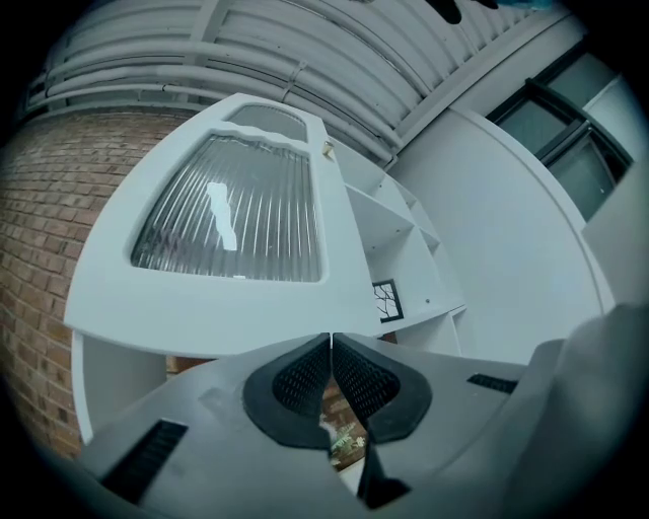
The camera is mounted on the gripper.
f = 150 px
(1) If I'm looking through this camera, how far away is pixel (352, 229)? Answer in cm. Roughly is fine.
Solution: Approx. 18 cm
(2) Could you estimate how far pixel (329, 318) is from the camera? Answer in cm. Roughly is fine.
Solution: Approx. 13 cm
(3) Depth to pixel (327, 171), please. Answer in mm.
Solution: Approx. 219 mm
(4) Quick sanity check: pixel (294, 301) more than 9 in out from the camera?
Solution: No
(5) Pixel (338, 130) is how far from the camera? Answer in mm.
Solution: Approx. 945 mm
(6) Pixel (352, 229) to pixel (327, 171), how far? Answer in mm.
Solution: Approx. 112 mm
